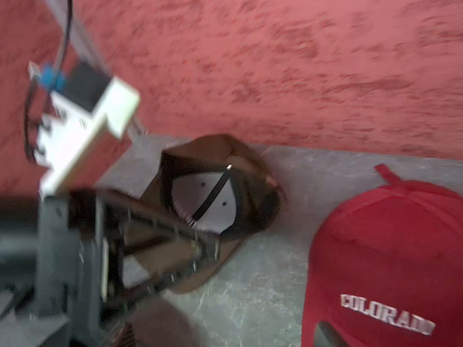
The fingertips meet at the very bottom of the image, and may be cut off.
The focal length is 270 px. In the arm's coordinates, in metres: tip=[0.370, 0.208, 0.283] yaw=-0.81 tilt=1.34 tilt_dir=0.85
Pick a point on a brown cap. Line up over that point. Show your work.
Brown cap: pixel (214, 185)
Going straight down, the gripper lands: below the image
Offset right in the image ≈ -0.101 m
Offset up in the image ≈ 0.360 m
Image right, in the arm's axes = (cos(yaw), sin(yaw)) = (cos(-0.81), sin(-0.81)) = (0.689, -0.724)
Image up, in the arm's axes = (-sin(yaw), cos(yaw)) = (0.724, 0.689)
Move = offset right · image right + offset up · image up = -0.101 · (0.689, -0.724) + 0.360 · (0.724, 0.689) = (0.191, 0.321) m
Target = tip + move = (0.370, 0.208) + (0.191, 0.321) = (0.561, 0.529) m
Length of the move = √(0.191² + 0.321²) = 0.374 m
Lined up to begin with (within 0.02 m)? 0.374 ≥ 0.02, so no
